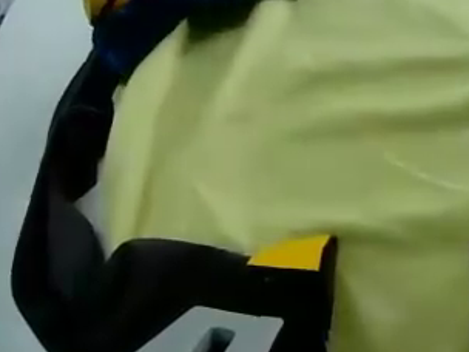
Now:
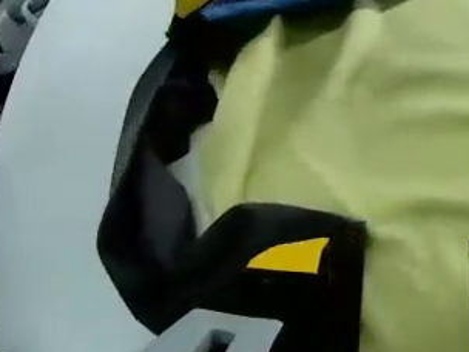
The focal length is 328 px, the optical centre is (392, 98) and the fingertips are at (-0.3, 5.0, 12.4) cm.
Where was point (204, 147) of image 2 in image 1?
[106, 175]
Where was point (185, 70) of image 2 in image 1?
[88, 92]
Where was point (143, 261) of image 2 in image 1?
[52, 302]
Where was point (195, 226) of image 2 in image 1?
[100, 262]
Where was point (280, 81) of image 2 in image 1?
[178, 91]
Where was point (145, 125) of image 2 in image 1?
[46, 162]
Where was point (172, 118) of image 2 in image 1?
[73, 149]
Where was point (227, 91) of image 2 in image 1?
[121, 111]
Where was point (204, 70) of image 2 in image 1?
[111, 86]
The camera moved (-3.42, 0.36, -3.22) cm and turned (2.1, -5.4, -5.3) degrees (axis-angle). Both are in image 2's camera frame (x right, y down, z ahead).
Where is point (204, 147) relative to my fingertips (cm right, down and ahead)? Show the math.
Match in image 1: (106, 175)
Lens distortion: too large to triangulate
Depth by eye ≈ 16.3 cm
Right of the camera ≈ -10.7 cm
Down from the camera ≈ 2.8 cm
From the fingertips = (right, down, depth) − fingertips = (-10.7, 2.8, 16.3) − (-0.3, 5.0, 12.4) = (-10.4, -2.2, 3.9) cm
Between the fingers? no
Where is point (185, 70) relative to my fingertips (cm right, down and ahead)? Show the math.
Match in image 1: (88, 92)
Lens distortion: too large to triangulate
Depth by eye ≈ 18.5 cm
Right of the camera ≈ -13.6 cm
Down from the camera ≈ -1.8 cm
From the fingertips = (right, down, depth) − fingertips = (-13.6, -1.8, 18.5) − (-0.3, 5.0, 12.4) = (-13.3, -6.8, 6.1) cm
Between the fingers? no
